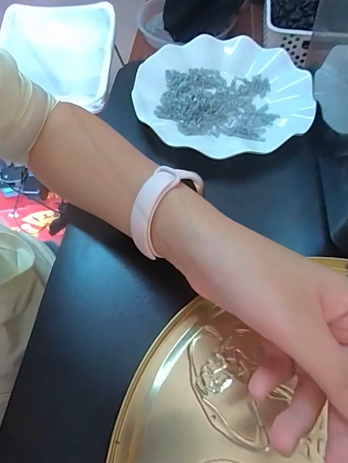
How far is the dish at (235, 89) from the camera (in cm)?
36.1
